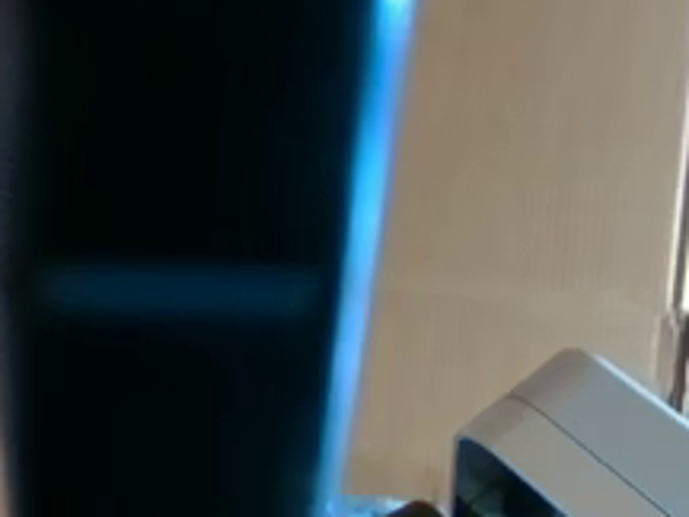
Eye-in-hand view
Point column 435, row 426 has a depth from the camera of 41.2 inches.
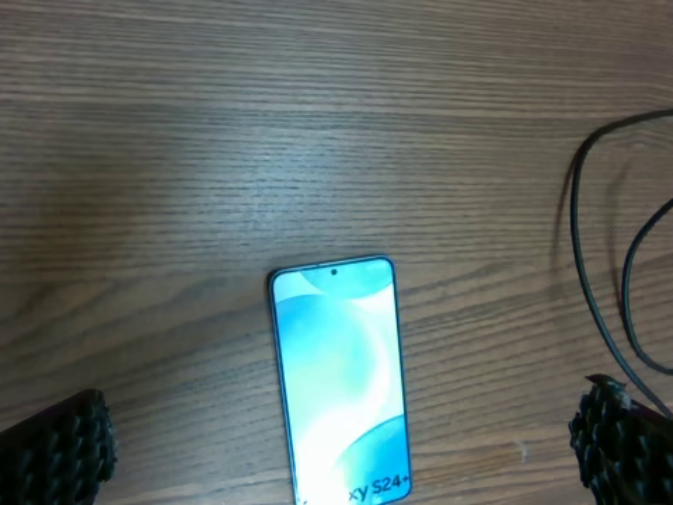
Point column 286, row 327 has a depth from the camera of 10.1 inches.
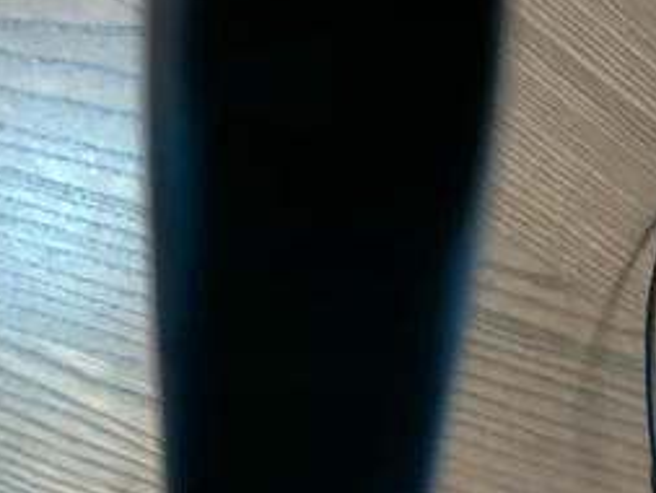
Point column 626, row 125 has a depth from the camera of 17.5 inches.
